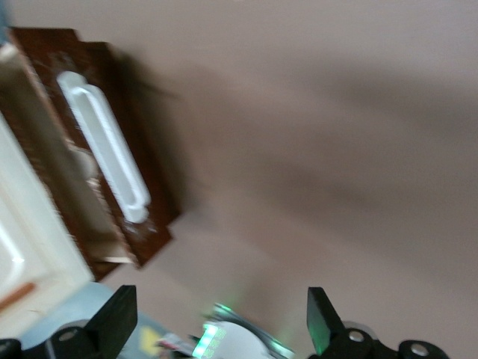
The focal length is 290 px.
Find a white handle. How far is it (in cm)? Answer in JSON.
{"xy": [90, 108], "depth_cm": 38.5}
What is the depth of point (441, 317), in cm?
45.1
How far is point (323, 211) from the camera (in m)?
0.46
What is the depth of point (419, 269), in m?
0.43
